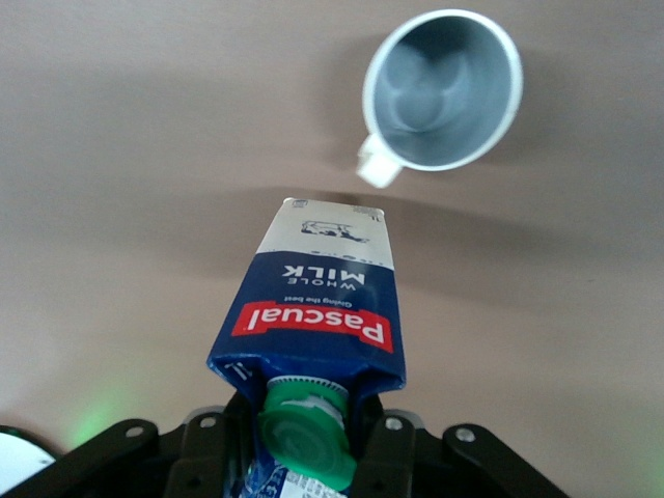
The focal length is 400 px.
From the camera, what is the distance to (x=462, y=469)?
0.332 feet

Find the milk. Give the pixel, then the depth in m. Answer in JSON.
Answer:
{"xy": [316, 310], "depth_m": 0.151}

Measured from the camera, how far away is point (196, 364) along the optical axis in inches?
17.58

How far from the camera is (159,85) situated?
1.036 ft

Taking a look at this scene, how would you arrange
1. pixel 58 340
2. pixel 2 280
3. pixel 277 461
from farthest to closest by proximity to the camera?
pixel 58 340 > pixel 2 280 > pixel 277 461

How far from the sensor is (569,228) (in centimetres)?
34.4

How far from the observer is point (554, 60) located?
0.288 meters

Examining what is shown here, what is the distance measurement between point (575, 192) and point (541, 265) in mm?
70

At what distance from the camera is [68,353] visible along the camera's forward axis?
1.490 feet

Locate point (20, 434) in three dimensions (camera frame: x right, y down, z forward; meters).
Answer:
(-0.414, 0.238, 0.526)

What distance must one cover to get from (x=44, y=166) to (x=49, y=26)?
4.56 inches

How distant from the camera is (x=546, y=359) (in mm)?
408

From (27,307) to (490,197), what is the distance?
0.482 metres

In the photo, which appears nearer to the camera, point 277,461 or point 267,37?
point 277,461

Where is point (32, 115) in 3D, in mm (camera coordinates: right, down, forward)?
(-254, -116, 334)

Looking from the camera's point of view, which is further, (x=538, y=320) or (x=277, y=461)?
(x=538, y=320)

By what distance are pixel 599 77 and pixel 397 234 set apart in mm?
189

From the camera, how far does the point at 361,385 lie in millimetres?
132
